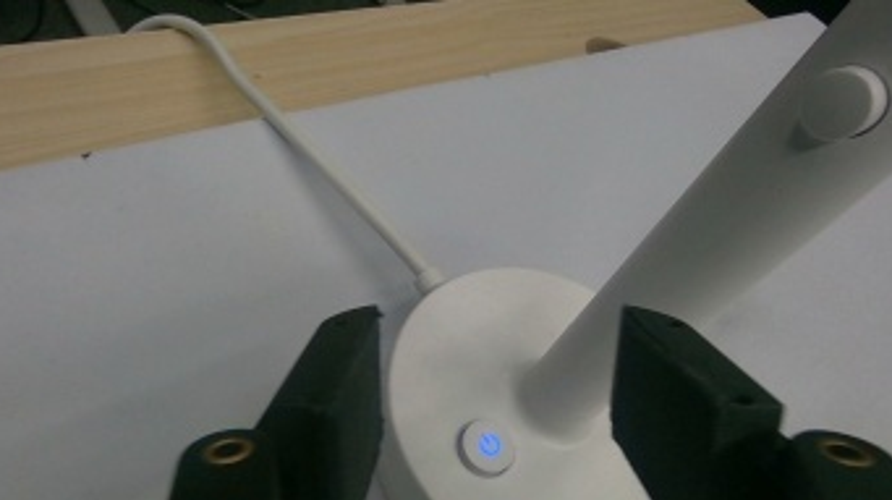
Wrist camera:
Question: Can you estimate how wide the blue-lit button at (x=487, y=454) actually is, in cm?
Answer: Just about 1.6 cm.

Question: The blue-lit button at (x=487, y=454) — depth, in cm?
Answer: I'd estimate 15.2 cm.

